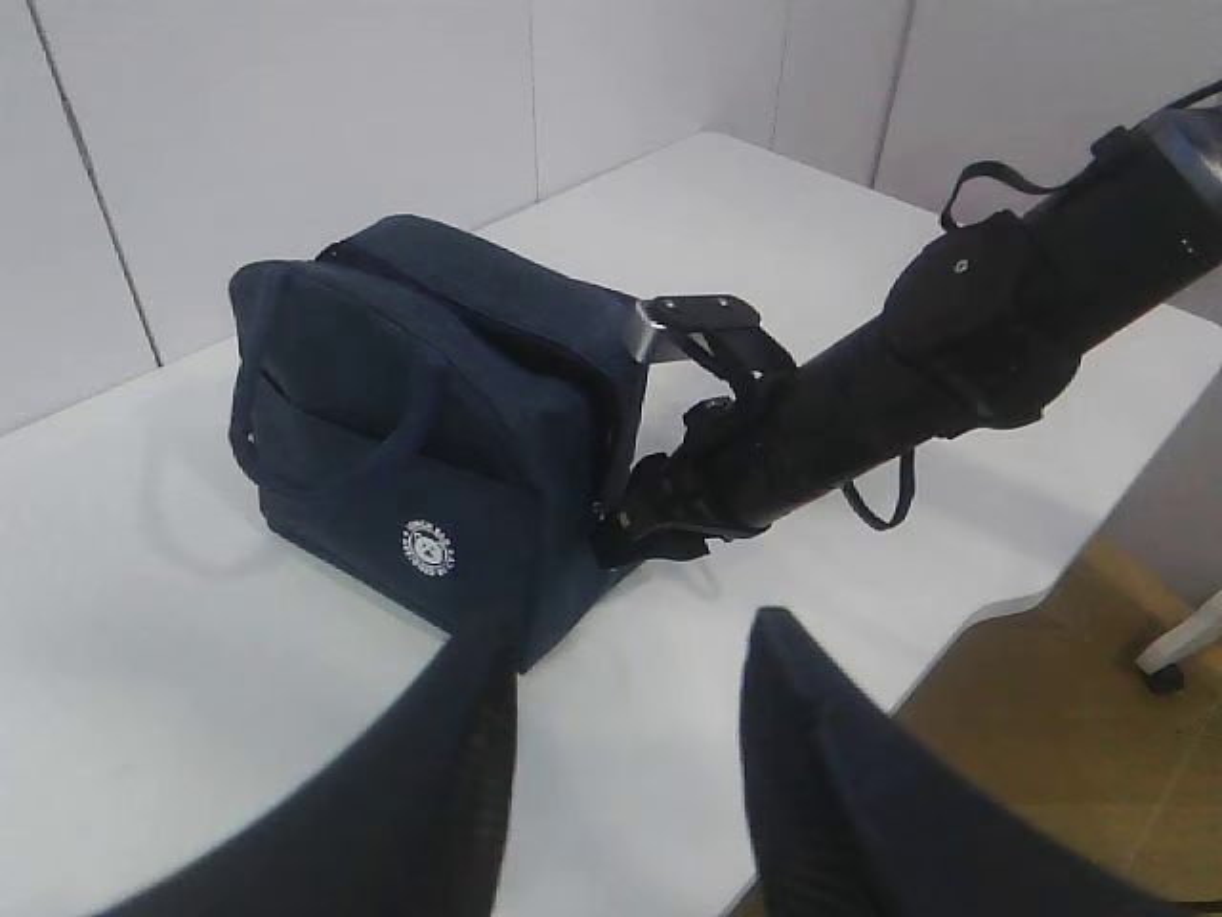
### Is the bag at pixel column 440, row 390 broader than 10 centimeters? (Y/N)
Y.

### Toward the bag at pixel column 440, row 390 in the image: is the round white logo moved up or down?
up

### Right or left: which way would the round white logo need to move to be horizontally centred in the frame?
right

